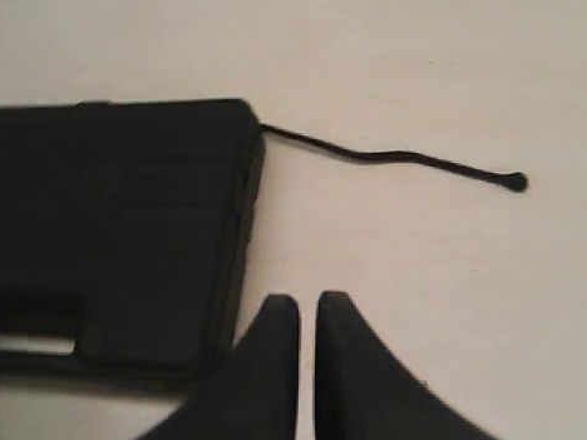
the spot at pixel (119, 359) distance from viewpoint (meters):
0.37
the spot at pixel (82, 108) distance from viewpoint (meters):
0.48
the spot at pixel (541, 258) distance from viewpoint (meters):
0.40
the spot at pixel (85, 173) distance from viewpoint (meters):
0.44
